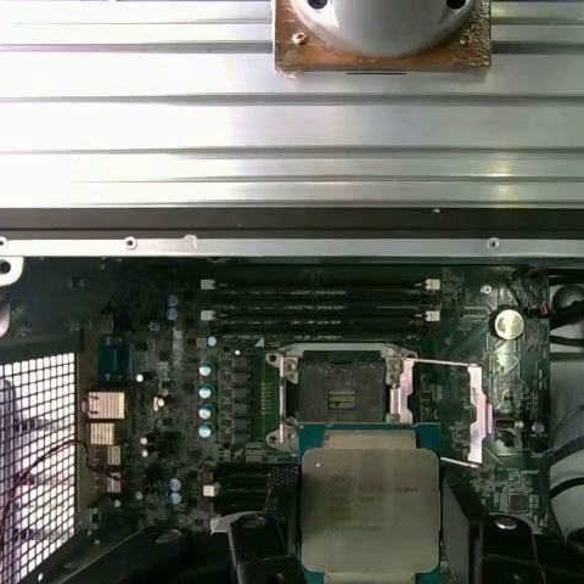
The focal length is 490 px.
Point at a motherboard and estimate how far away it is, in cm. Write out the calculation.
Pixel: (203, 388)
Endpoints: (89, 393), (548, 400)
Apparent size = sqrt((548 - 89)**2 + (400 - 393)**2) = 459 px
True size ~ 30.2 cm
Distance from the camera = focal length * true size / apparent size = 490 * 30.2 / 459 = 32.2 cm
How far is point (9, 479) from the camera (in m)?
0.23
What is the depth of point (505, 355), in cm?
33.1
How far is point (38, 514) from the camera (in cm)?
25.3
